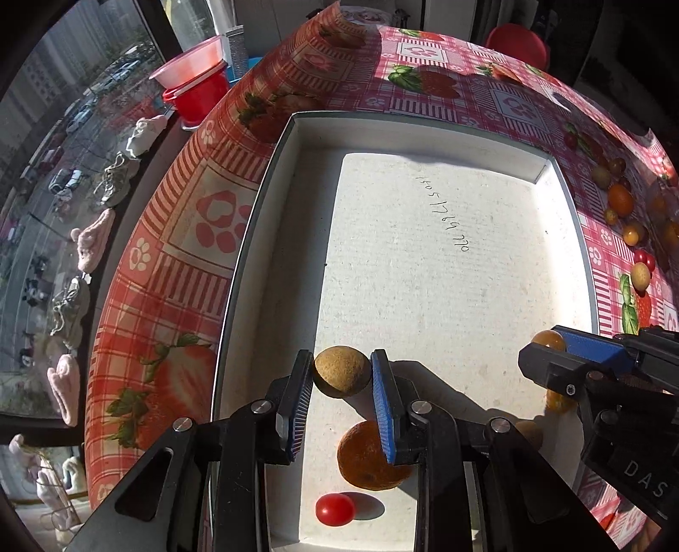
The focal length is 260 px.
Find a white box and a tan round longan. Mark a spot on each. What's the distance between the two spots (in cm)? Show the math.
White box: at (425, 123), depth: about 15.3 cm
Tan round longan: at (342, 370), depth: about 10.6 cm
Offset across the image: about 16.3 cm
Depth offset = 15.3 - 10.6 = 4.7 cm
Distance = sqrt(offset across the image^2 + depth offset^2) = sqrt(16.3^2 + 4.7^2) = 17.0 cm
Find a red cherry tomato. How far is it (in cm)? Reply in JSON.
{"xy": [335, 510], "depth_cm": 9.8}
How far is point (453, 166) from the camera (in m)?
0.17
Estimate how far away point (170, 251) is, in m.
0.13
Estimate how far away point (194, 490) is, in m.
0.05
